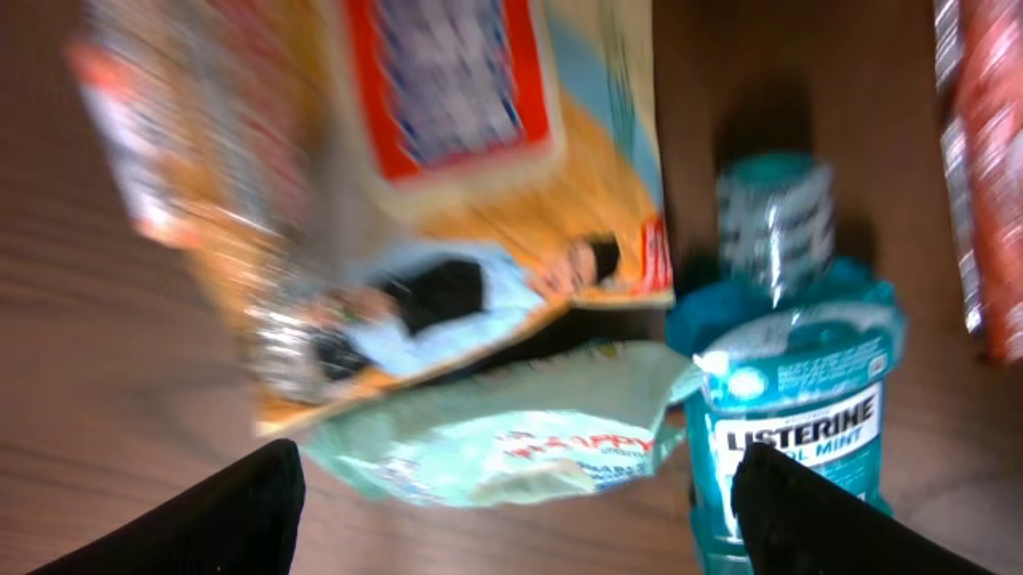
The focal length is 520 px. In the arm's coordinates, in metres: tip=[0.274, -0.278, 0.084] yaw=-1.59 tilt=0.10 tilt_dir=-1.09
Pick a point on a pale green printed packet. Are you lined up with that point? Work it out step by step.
Pale green printed packet: at (545, 430)
Going straight down, the gripper lands at: (497, 354)
Gap right in the picture: about 0.013 m
Gap up in the picture: about -0.026 m
Picture right, in the arm's axes = (cos(yaw), sin(yaw)) = (cos(-1.59), sin(-1.59)) = (-0.019, -1.000)
Picture up, in the arm's axes = (-sin(yaw), cos(yaw)) = (1.000, -0.019)
Move = gap right * picture right + gap up * picture up = 0.013 * (-0.019, -1.000) + (-0.026) * (1.000, -0.019) = (-0.026, -0.013) m
Goal = tip + move = (0.274, -0.278) + (-0.026, -0.013) = (0.248, -0.291) m
Distance to move = sqrt((-0.026)^2 + (-0.013)^2) = 0.029 m
Lined up (within 0.02 m)? 0.029 >= 0.02, so no
